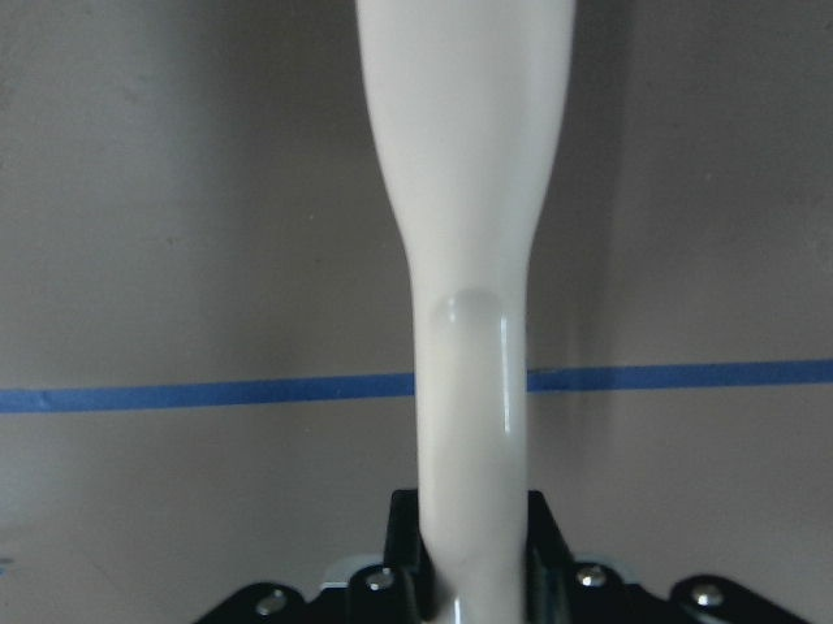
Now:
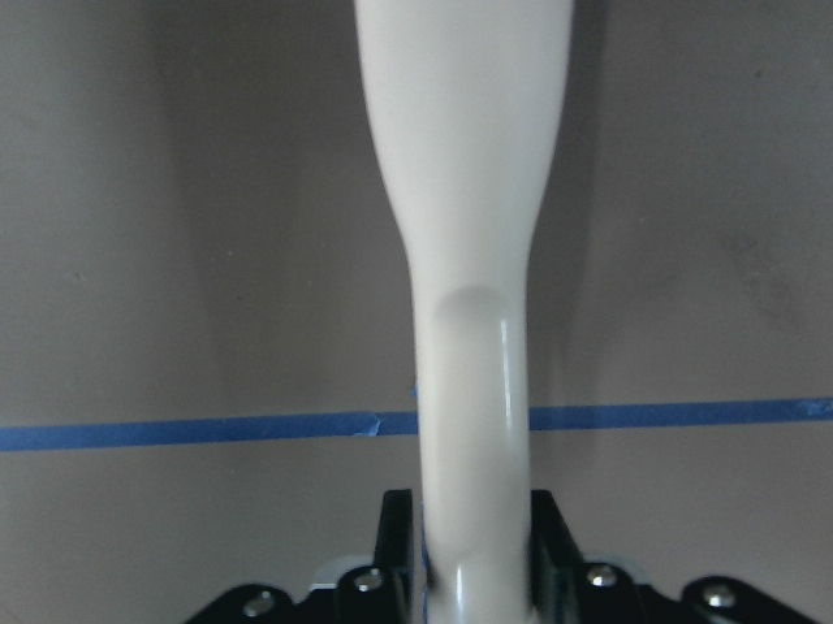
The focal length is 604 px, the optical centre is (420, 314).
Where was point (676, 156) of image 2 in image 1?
[744, 113]
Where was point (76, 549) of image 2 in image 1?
[160, 506]
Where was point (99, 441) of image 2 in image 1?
[185, 401]
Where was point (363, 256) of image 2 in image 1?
hidden
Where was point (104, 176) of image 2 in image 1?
[197, 145]
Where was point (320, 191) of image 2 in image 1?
hidden
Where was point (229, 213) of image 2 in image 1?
[311, 179]
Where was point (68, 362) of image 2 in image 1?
[159, 324]
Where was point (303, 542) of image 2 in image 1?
[373, 501]
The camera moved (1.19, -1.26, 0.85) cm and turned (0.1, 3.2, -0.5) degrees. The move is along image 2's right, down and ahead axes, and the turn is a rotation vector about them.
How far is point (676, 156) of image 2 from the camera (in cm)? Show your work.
Match in image 1: (744, 113)
Lens distortion: small
Without the rotation = (744, 113) rotated by (-0.1, -3.2, 0.5) degrees = (703, 122)
Parallax in y = 122 − 156 = -34 px
Pixels from centre = 122 − 314 = -192 px
Depth = (focal length × move down − pixels from centre × move ahead) ÷ parallax = (604 × (-1.26) − (-192) × 0.85) ÷ (-34) = (-761.04 − (-163.2)) ÷ (-34) = -597.84 ÷ (-34) = 17.6 cm
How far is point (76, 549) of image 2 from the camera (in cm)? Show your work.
Match in image 1: (160, 506)
Lens distortion: small
Without the rotation = (160, 506) rotated by (-0.1, -3.2, 0.5) degrees = (117, 510)
Parallax in x = 117 − 76 = 41 px
Pixels from centre = 117 − 420 = -303 px
Depth = (focal length × move right − pixels from centre × move ahead) ÷ parallax = (604 × 1.19 − (-303) × 0.85) ÷ 41 = (718.76 − (-257.55)) ÷ 41 = 976.31 ÷ 41 = 23.8 cm
